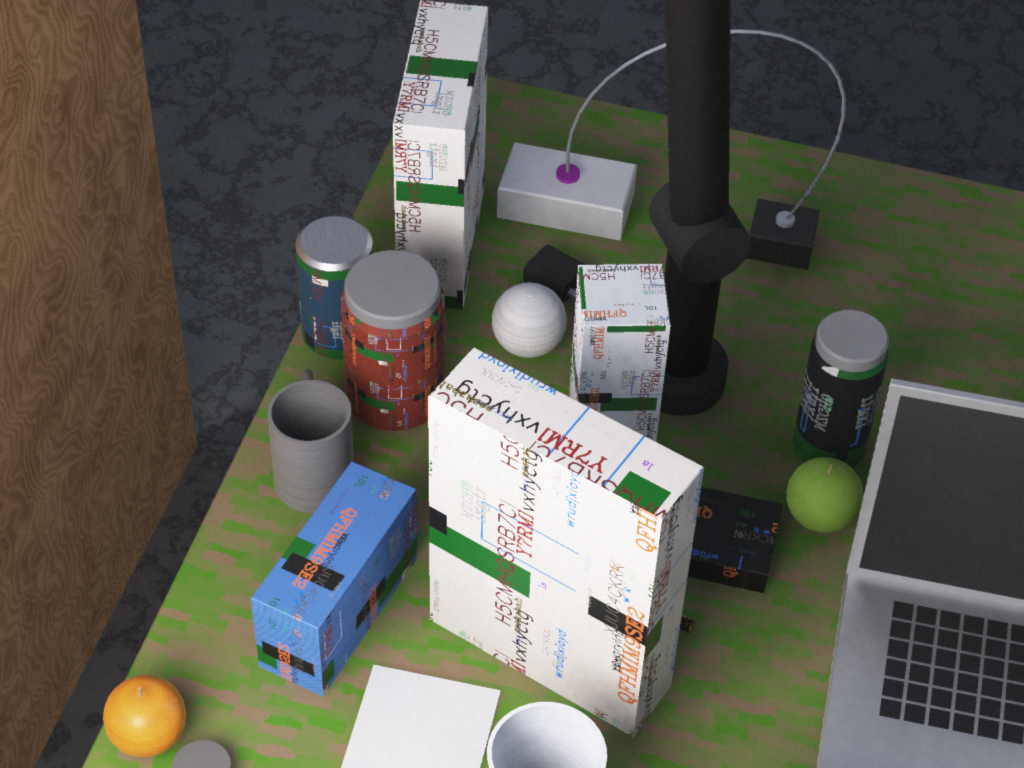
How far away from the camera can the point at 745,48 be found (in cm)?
333.4

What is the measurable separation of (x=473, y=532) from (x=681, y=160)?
1.093 ft

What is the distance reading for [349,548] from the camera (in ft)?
5.355

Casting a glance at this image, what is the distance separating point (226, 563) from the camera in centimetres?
173.6

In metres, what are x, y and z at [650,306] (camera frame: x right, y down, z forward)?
(0.107, -0.060, 1.627)

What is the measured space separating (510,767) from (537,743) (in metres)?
0.027

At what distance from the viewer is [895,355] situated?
6.251ft

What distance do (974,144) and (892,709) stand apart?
5.650ft

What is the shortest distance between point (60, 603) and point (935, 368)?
3.519 ft

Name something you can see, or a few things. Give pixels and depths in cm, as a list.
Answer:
- can (326,278): 180.0 cm

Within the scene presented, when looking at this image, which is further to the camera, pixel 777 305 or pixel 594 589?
pixel 777 305

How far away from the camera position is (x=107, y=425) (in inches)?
95.79

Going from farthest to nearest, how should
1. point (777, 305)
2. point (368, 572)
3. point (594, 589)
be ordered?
point (777, 305), point (368, 572), point (594, 589)

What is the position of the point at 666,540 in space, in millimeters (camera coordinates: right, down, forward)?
(107, 108, 1460)

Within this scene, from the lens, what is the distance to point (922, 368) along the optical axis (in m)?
1.896

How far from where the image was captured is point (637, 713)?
1614 mm

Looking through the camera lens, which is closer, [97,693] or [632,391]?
[632,391]

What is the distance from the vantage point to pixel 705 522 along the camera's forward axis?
1743 mm
